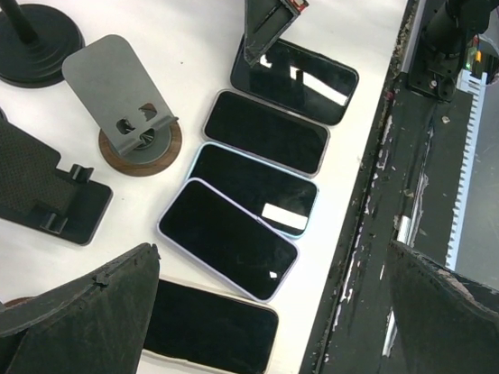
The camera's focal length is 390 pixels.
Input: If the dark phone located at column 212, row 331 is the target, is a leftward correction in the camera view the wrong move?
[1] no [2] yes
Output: [1] no
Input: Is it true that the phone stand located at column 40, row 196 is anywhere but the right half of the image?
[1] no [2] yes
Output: [2] yes
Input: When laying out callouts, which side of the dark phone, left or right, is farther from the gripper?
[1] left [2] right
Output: [1] left
